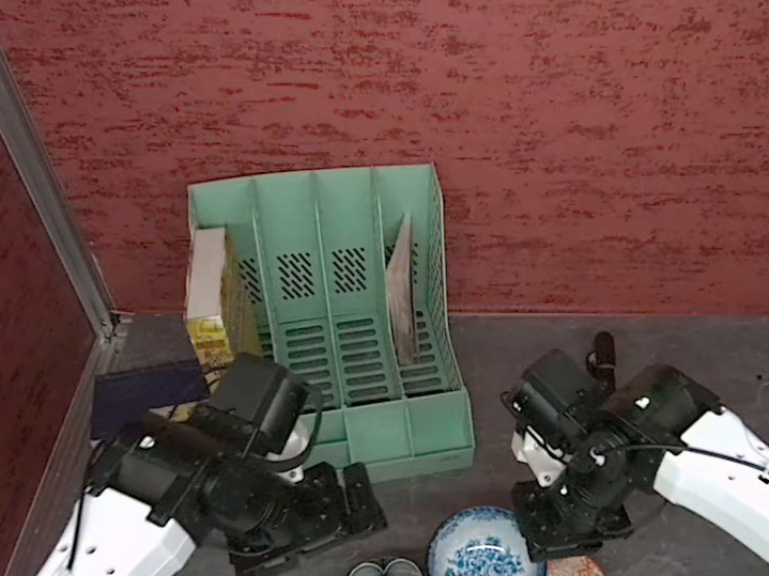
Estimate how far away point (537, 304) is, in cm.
126.0
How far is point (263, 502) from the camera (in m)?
0.582
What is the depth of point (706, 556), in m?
0.975
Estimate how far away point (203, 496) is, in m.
0.488
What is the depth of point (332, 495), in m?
0.641
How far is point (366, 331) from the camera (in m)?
1.216
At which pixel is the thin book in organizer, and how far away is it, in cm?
(405, 302), 112.5 cm
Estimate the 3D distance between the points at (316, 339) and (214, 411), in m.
0.633
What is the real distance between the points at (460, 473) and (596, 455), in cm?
51.9
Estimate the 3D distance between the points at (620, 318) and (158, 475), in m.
0.915
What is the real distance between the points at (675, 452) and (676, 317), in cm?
77.2
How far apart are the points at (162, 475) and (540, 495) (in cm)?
34.2
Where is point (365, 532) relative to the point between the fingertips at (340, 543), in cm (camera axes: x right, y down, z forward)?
3.3, -2.8, -9.6
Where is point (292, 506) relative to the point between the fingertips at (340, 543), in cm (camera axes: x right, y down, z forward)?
-2.3, -5.3, -11.6
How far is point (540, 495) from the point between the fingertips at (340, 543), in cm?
19.5
